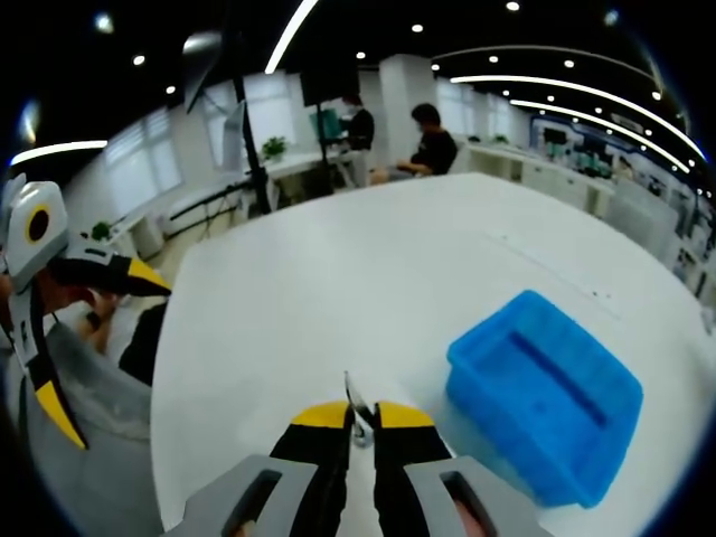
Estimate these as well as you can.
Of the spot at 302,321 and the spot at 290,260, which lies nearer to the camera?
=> The spot at 302,321 is in front.
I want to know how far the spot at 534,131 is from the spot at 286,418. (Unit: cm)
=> It comes to 633.6 cm.
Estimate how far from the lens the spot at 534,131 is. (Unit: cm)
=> It's 346.4 cm away.
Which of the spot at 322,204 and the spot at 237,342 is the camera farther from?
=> Looks like the spot at 322,204.
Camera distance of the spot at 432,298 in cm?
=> I'd estimate 27.6 cm.
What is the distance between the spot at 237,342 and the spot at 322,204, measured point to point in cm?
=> Around 47.6 cm.
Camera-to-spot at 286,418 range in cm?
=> About 17.0 cm from the camera.
